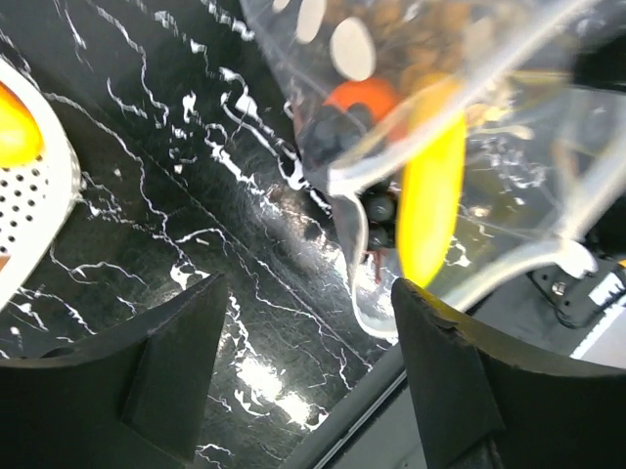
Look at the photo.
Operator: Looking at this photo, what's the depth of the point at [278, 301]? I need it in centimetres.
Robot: 35
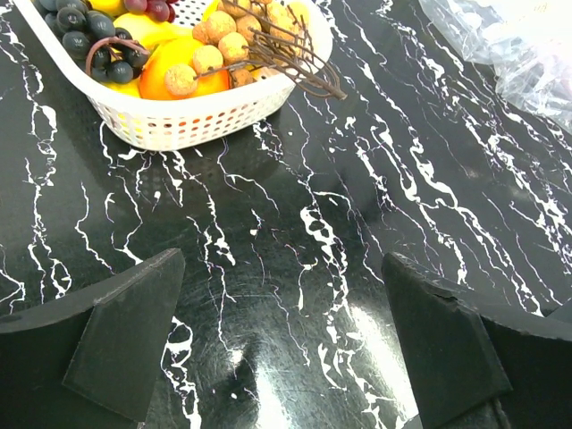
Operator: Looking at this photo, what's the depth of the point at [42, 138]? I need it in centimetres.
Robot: 30
